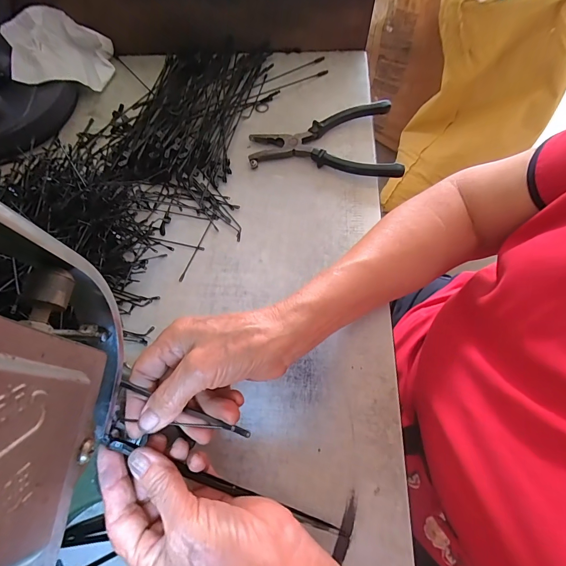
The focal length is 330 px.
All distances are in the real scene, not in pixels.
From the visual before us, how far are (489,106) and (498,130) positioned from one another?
2.76 inches

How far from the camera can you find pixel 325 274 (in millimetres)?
261

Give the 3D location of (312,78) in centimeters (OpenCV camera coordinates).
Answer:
(3.9, -27.9, 44.0)

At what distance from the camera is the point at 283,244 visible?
0.355 metres

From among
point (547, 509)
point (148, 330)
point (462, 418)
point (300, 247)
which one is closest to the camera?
point (547, 509)

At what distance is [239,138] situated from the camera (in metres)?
0.406

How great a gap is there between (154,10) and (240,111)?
0.578ft

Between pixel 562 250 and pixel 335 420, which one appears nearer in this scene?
pixel 562 250

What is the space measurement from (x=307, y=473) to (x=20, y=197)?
14.19 inches

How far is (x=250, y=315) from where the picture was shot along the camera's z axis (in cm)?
23.5

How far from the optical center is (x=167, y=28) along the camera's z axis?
1.422 ft

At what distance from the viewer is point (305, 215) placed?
371 millimetres

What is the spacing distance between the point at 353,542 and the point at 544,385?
17.9 cm

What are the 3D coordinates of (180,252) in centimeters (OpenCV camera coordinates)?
(-11.2, -3.4, 35.2)

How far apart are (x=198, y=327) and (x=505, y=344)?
209 mm

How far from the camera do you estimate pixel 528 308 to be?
217mm

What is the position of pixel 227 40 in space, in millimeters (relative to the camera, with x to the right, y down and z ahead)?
(-77, -334, 437)

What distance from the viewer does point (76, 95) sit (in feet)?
1.391

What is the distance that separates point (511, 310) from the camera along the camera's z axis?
9.04 inches

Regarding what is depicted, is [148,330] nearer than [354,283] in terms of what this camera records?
No

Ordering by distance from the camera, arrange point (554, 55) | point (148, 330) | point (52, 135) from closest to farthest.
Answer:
point (148, 330)
point (52, 135)
point (554, 55)

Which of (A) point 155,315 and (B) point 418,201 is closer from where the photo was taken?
(B) point 418,201

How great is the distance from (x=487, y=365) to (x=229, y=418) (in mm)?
187
